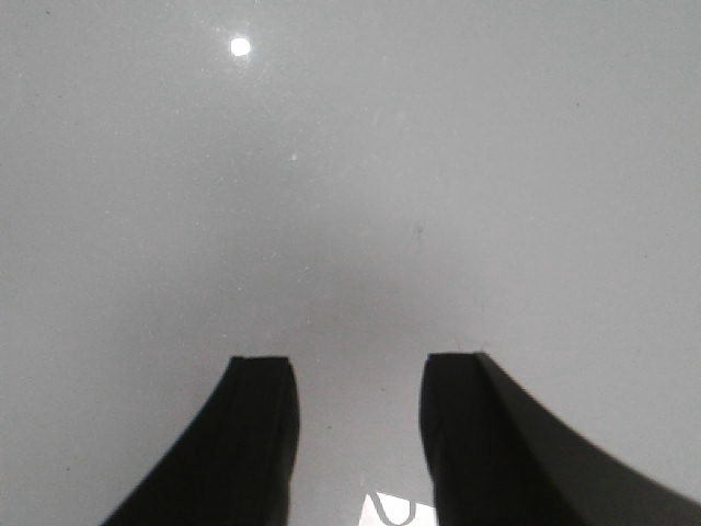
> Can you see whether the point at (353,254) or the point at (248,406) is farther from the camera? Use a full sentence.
Of the point at (353,254) and the point at (248,406), the more distant from the viewpoint is the point at (353,254).
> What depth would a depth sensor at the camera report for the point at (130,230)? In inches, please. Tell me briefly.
The depth of the point at (130,230) is 9.9 inches.
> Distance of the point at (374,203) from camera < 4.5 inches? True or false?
False.
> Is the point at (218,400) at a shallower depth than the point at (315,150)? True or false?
True.
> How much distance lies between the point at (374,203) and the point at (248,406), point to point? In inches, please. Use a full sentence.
A string stretched from the point at (374,203) to the point at (248,406) would measure 7.0 inches.
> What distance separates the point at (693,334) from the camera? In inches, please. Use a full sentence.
Measured from the camera, the point at (693,334) is 10.0 inches away.
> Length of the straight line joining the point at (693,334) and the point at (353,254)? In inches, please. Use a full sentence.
The point at (693,334) and the point at (353,254) are 6.4 inches apart.
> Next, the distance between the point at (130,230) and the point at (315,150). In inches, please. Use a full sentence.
The segment joining the point at (130,230) and the point at (315,150) has a length of 3.7 inches.
